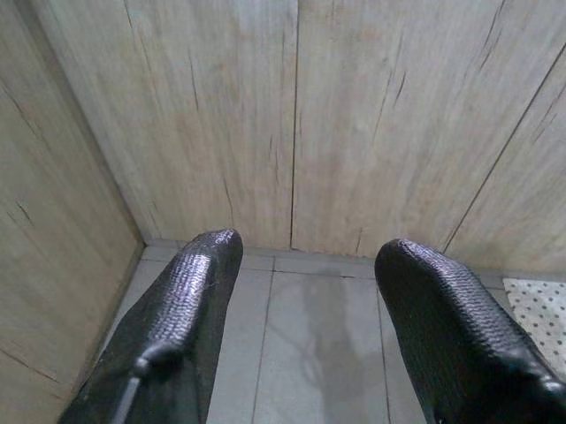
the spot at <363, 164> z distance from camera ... 72.2 centimeters
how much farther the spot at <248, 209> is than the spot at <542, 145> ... 20.6 centimeters
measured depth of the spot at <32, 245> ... 60.6 centimeters
